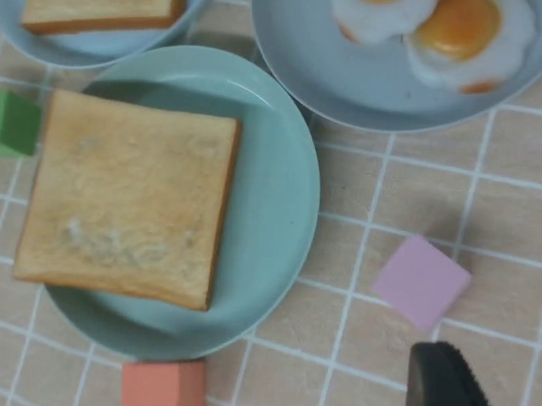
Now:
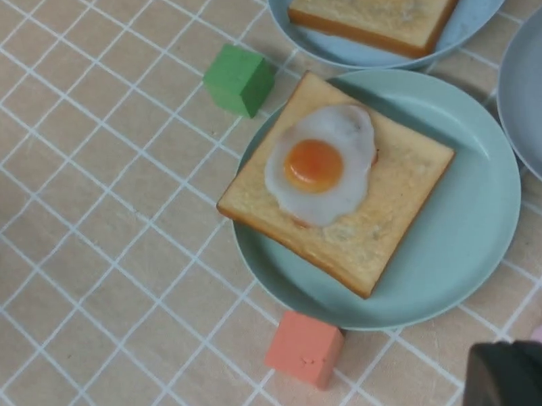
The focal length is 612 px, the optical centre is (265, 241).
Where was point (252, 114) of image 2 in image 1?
[29, 152]
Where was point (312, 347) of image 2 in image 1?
[161, 394]
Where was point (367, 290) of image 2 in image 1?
[201, 304]
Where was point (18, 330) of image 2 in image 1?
out of view
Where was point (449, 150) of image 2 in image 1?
[231, 121]
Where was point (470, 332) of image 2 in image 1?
[320, 303]
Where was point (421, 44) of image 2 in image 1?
[165, 12]
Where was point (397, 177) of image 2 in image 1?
[188, 171]
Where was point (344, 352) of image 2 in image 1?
[209, 377]
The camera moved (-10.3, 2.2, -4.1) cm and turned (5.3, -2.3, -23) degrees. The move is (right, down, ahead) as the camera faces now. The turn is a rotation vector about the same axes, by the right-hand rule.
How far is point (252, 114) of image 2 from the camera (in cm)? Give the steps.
Match in image 1: (29, 152)
Lens distortion: small
Without the rotation = (29, 152) rotated by (-5.3, 2.3, 23) degrees = (100, 131)
Disparity in x = 100 - 252 = -152 px
Pixels from centre = 100 - 265 = -165 px
Depth = (focal length * move right - pixels from centre * move ahead) / disparity = (612 * (-10.3) - (-165) * (-4.1)) / (-152) = (-6303.6 - 676.5) / (-152) = -6980.1 / (-152) = 45.9 cm
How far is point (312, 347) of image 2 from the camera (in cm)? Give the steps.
Match in image 1: (161, 394)
Lens distortion: small
Without the rotation = (161, 394) rotated by (-5.3, 2.3, 23) degrees = (120, 403)
Disparity in x = 120 - 312 = -192 px
Pixels from centre = 120 - 265 = -145 px
Depth = (focal length * move right - pixels from centre * move ahead) / disparity = (612 * (-10.3) - (-145) * (-4.1)) / (-192) = (-6303.6 - 594.5) / (-192) = -6898.1 / (-192) = 35.9 cm
